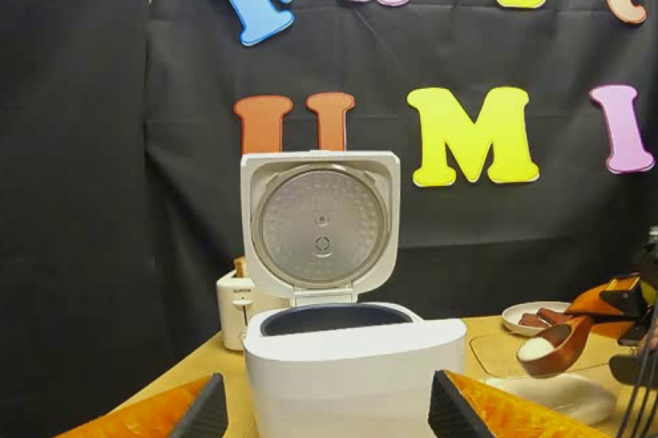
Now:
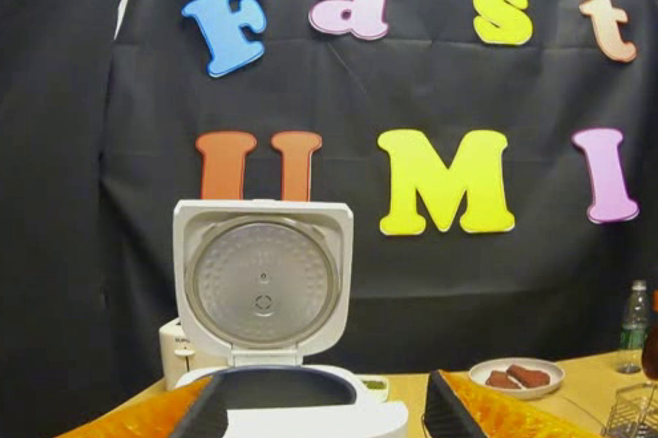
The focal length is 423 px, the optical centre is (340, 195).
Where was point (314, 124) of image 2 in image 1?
[346, 85]
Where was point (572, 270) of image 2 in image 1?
[595, 216]
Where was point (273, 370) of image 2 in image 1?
[331, 308]
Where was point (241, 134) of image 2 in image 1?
[277, 98]
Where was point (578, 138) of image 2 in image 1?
[595, 94]
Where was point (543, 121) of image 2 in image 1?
[561, 78]
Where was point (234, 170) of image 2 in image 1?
[273, 131]
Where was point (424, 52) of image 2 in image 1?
[446, 16]
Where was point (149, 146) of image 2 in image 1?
[189, 114]
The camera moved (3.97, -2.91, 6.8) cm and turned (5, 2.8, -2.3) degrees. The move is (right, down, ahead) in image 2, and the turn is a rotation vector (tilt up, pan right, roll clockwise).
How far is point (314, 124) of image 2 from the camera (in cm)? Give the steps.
Same point in image 1: (346, 85)
Lens distortion: too large to triangulate
Estimated depth ≈ 107.1 cm
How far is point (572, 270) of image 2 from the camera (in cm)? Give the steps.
Same point in image 1: (595, 216)
Lens distortion: too large to triangulate
Estimated depth ≈ 97.8 cm
